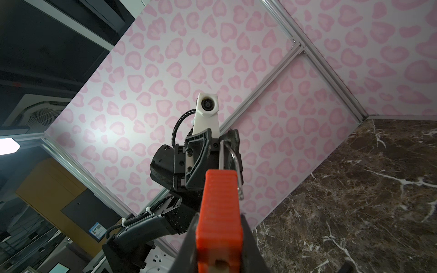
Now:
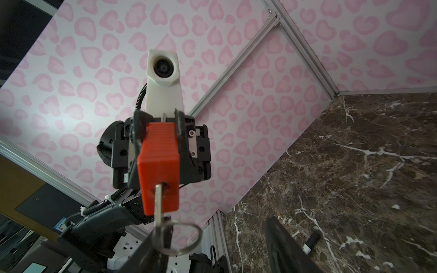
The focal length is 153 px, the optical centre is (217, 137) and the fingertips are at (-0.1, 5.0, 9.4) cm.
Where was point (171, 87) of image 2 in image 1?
[212, 117]
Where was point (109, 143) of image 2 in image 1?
[159, 162]
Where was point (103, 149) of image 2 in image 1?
[154, 167]
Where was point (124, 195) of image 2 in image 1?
[162, 207]
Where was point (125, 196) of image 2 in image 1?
[163, 208]
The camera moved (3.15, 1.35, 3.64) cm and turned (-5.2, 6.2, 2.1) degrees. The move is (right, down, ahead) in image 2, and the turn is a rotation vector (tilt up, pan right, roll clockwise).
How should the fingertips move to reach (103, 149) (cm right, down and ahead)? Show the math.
Match in image 1: (154, 167)
Lens distortion: small
Without the rotation = (154, 167) rotated by (5.2, -6.2, -2.1) degrees = (136, 157)
Parallax in x = 136 − 103 = 33 px
Pixels from centre = 136 − 217 = -81 px
Depth = (focal length × move right − pixels from centre × move ahead) / parallax = (153 × 3.15 − (-81) × 3.64) / 33 = (481.95 − (-294.84)) / 33 = 776.79 / 33 = 23.5 cm
Right of the camera = (x − centre x) × depth / focal length = (103 − 217) × 23.5 / 153 = -17.5 cm
Down from the camera = (y − centre y) × depth / focal length = (149 − 137) × 23.5 / 153 = 1.8 cm
From the fingertips = (right, down, depth) − fingertips = (-17.5, 1.8, 23.5) − (-0.1, 5.0, 9.4) = (-17.4, -3.2, 14.1) cm
Is that point where the fingertips would close? no
